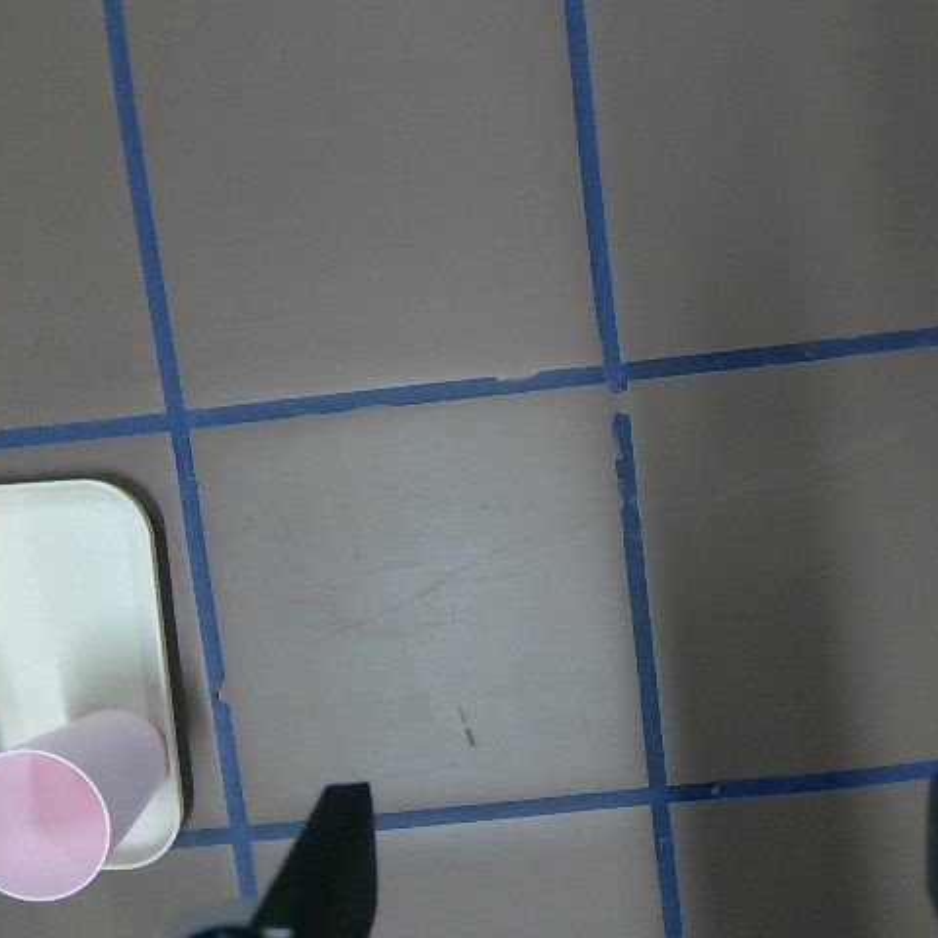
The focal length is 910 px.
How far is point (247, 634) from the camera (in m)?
0.508
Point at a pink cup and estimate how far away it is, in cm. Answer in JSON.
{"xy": [47, 806], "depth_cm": 48.4}
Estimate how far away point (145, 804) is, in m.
0.478
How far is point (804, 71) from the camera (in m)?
0.467
